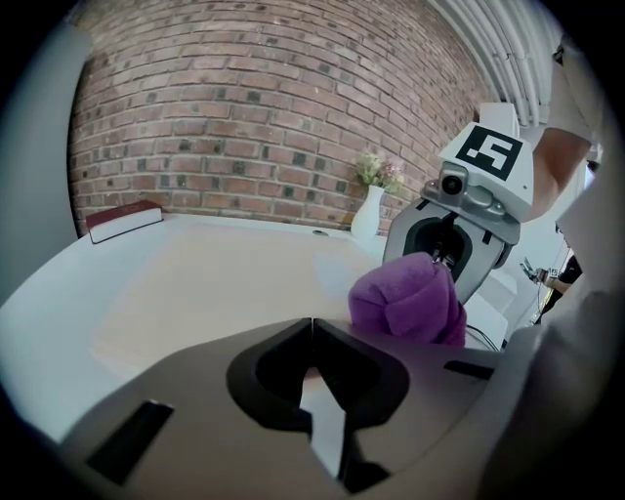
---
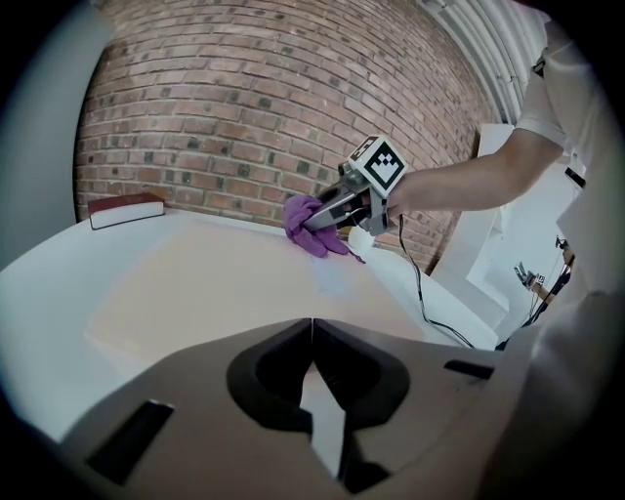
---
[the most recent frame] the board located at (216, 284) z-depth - 5.2 inches
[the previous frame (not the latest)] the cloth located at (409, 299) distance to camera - 2.9 inches
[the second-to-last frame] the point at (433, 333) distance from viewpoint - 2.7 inches
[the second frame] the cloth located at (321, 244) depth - 9.9 inches
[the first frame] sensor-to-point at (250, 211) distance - 19.7 inches
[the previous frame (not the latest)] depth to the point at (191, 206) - 16.7 inches
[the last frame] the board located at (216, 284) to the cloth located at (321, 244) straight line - 6.7 inches
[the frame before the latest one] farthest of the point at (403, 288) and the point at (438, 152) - the point at (438, 152)
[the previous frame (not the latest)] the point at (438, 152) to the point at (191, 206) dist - 48.9 inches
